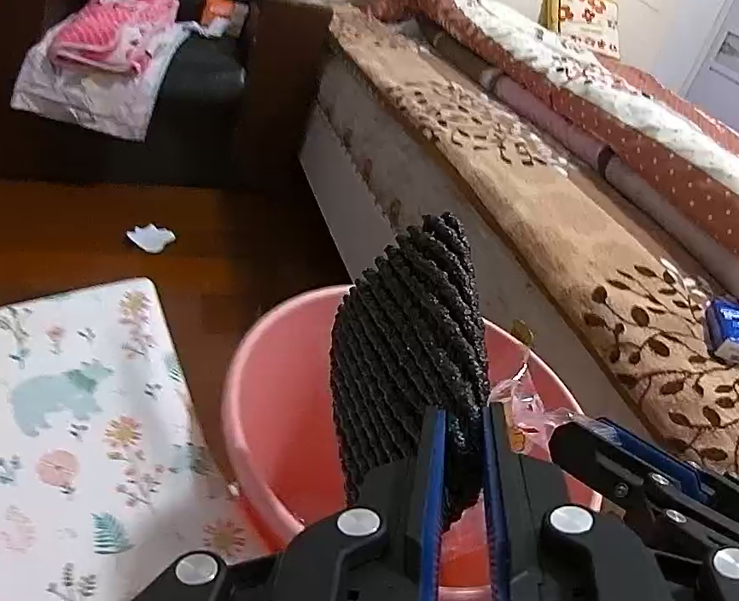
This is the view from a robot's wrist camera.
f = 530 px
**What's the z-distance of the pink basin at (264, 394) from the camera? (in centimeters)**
30.9cm

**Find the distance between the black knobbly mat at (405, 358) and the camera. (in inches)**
5.5in

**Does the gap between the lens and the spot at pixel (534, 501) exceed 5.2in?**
No

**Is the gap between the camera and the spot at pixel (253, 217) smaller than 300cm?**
Yes

